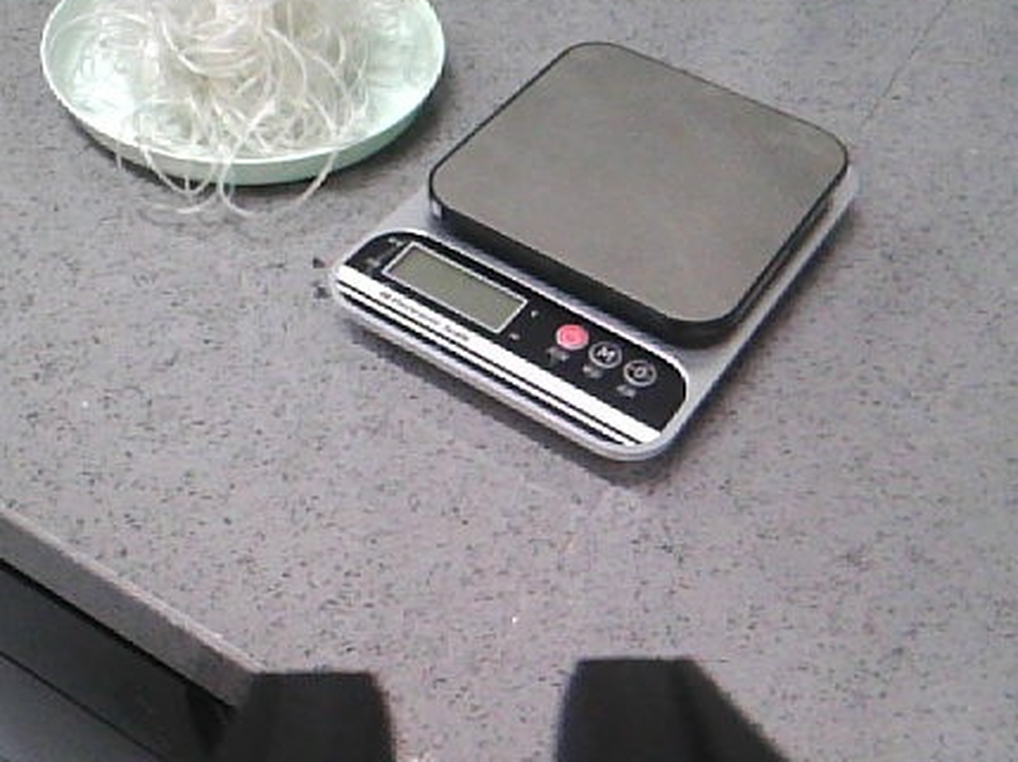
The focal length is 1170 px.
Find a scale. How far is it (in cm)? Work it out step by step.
Pixel: (589, 257)
Endpoints: (471, 136), (746, 341)
Apparent span = √((746 - 471)² + (341 - 136)²) = 343 px
True span ≈ 14.1 cm
Distance from the camera = focal length × true span / apparent span = 1170 × 14.1 / 343 = 48.1 cm
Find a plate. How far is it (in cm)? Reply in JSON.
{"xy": [84, 77], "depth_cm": 53.3}
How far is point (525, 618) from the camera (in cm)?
38.0
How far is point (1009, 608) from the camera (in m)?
0.39
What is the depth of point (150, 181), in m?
0.51
